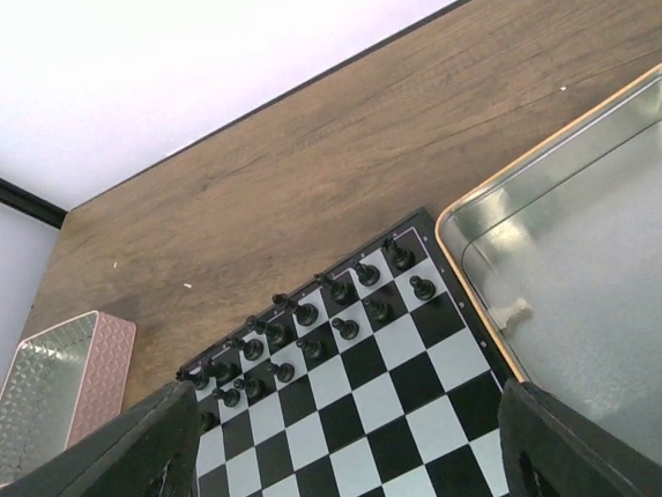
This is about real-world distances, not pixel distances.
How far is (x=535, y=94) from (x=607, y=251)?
0.514 feet

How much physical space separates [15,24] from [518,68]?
570 mm

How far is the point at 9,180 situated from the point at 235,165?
49.3 centimetres

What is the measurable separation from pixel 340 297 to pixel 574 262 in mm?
171

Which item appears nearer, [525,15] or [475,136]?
[475,136]

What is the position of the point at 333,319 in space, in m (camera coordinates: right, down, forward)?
(0.002, 0.053, 0.335)

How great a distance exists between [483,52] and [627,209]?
0.712ft

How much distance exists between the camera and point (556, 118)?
34.8 cm

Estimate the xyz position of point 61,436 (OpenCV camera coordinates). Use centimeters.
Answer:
(-31.8, 22.2, 53.5)

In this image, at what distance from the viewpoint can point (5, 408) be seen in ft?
1.795

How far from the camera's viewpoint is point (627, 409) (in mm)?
240

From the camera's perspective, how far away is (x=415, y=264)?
0.344m

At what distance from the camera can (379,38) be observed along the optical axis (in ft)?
1.796

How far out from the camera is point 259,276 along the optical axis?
1.514ft

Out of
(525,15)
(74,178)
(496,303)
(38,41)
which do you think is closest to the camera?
(496,303)

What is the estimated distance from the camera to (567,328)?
0.902ft

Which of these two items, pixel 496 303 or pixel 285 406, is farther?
pixel 285 406

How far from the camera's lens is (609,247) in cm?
28.2

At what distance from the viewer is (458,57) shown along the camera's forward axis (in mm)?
439

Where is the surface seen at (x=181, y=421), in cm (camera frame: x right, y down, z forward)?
(-2.5, 2.9, 7.5)

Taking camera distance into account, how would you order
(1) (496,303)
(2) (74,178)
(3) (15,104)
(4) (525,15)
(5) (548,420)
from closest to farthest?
1. (5) (548,420)
2. (1) (496,303)
3. (4) (525,15)
4. (3) (15,104)
5. (2) (74,178)

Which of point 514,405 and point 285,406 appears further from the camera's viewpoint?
point 285,406

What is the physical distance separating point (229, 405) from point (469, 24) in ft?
1.409
